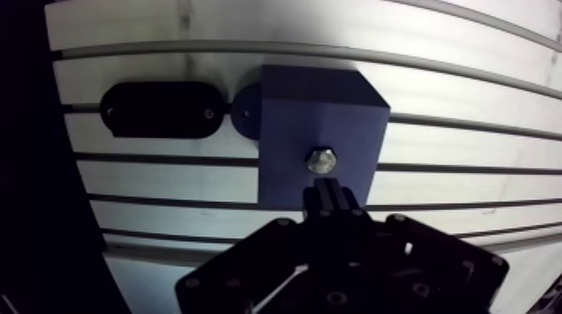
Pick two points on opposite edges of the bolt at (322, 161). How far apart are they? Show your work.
Real size ≈ 1.8 cm
Edge pixels: (307, 161), (336, 161)
Apparent size = 336 - 307 = 29 px
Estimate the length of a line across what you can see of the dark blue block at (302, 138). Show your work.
Real size ≈ 7.3 cm
Edge pixels: (260, 136), (381, 142)
Apparent size = √((381 - 260)² + (142 - 136)²) = 121 px
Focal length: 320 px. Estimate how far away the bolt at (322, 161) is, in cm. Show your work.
Distance = focal length × real size / apparent size = 320 × 1.8 / 29 = 19.9 cm
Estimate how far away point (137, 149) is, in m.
0.266
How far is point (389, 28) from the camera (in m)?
0.213
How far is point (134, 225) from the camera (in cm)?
31.8
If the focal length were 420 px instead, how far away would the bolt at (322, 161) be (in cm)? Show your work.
Distance = focal length × real size / apparent size = 420 × 1.8 / 29 = 26.1 cm
